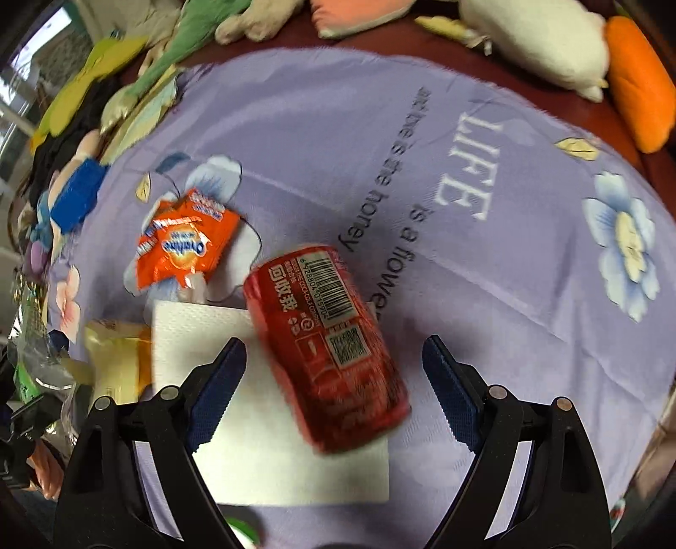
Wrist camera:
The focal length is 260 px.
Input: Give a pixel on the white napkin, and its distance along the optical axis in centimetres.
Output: (275, 456), 11.9 cm
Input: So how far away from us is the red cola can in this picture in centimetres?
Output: 10.4 cm
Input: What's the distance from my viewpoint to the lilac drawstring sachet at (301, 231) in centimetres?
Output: no lilac drawstring sachet in this image
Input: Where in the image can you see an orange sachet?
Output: (186, 245)
